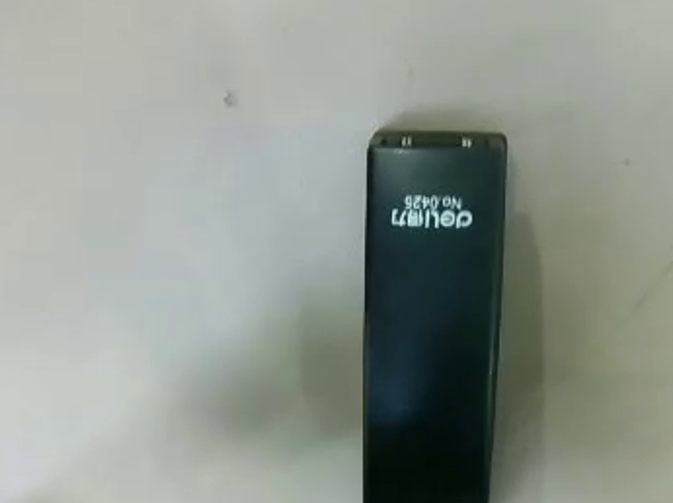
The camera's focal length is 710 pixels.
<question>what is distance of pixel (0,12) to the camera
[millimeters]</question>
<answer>Pixel (0,12) has a depth from the camera of 187 millimeters.</answer>
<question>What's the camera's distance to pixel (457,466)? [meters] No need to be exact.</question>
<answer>Measured from the camera, pixel (457,466) is 0.14 meters away.</answer>
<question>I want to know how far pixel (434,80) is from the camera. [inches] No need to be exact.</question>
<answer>The range from the camera to pixel (434,80) is 7 inches.</answer>
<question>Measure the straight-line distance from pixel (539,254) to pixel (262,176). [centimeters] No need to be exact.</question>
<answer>As the crow flies, pixel (539,254) to pixel (262,176) is 7 centimeters.</answer>
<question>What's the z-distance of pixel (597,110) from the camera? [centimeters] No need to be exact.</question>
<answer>In this image, the depth of pixel (597,110) is roughly 16 centimeters.</answer>
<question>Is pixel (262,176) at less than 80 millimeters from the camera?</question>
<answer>No.</answer>
